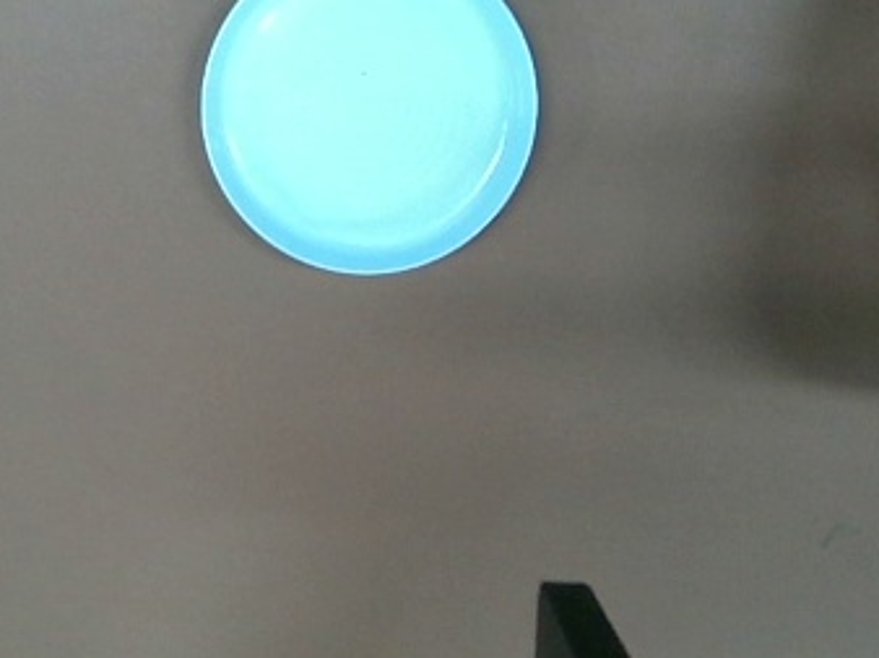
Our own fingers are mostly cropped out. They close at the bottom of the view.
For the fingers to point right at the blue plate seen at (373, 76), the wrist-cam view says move up.
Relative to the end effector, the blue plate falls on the right.
